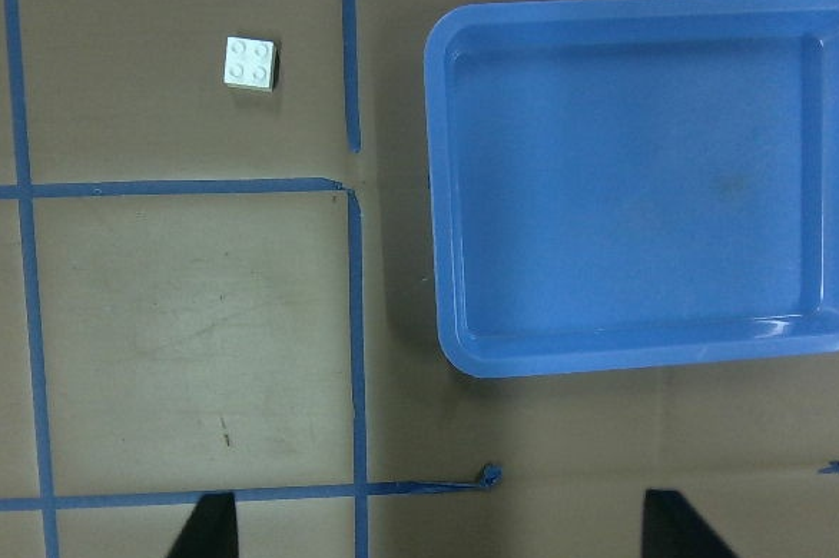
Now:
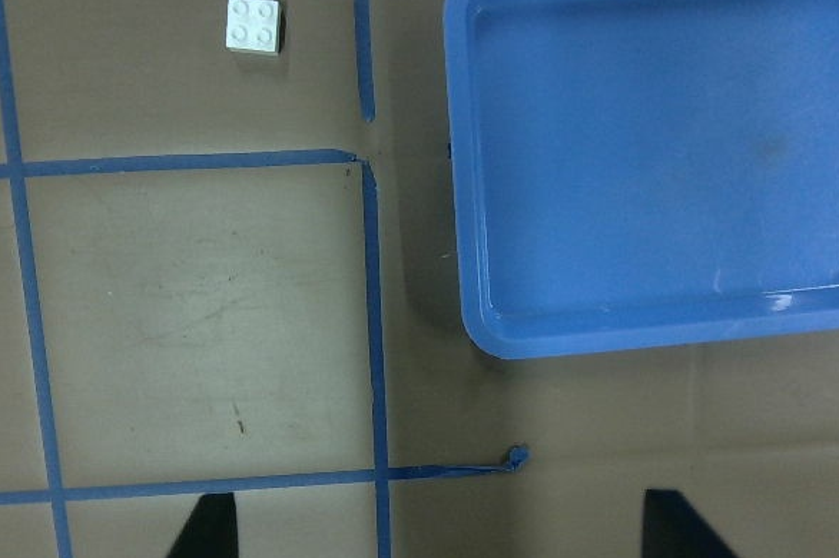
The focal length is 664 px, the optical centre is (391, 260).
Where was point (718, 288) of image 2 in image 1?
[683, 314]
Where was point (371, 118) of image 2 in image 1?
[357, 150]
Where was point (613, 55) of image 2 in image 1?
[582, 96]
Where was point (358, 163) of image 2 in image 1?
[344, 192]
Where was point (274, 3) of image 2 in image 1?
[269, 44]
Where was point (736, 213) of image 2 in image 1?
[698, 245]
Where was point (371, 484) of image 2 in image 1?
[351, 498]
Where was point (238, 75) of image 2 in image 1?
[234, 108]
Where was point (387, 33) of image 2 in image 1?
[373, 73]
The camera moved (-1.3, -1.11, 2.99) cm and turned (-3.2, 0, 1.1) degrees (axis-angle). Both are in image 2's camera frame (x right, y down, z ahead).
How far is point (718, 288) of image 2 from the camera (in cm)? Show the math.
Same point in image 1: (683, 314)
Lens distortion: small
With the camera's turn undone = (683, 314) rotated by (3.2, 0, -1.1) degrees = (683, 271)
Shift in x = 683 − 718 = -35 px
Pixels from centre = 683 − 391 = 292 px
Depth = (focal length × move right − pixels from centre × move ahead) ÷ shift = (664 × (-1.3) − 292 × 2.99) ÷ (-35) = (-863.2 − 873.08) ÷ (-35) = -1736.28 ÷ (-35) = 49.6 cm
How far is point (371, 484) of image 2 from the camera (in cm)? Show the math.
Same point in image 1: (351, 498)
Lens distortion: small
With the camera's turn undone = (351, 498) rotated by (3.2, 0, -1.1) degrees = (356, 458)
Shift in y = 458 − 484 = -26 px
Pixels from centre = 458 − 260 = 198 px
Depth = (focal length × move down − pixels from centre × move ahead) ÷ shift = (664 × (-1.11) − 198 × 2.99) ÷ (-26) = (-737.04 − 592.02) ÷ (-26) = -1329.06 ÷ (-26) = 51.1 cm
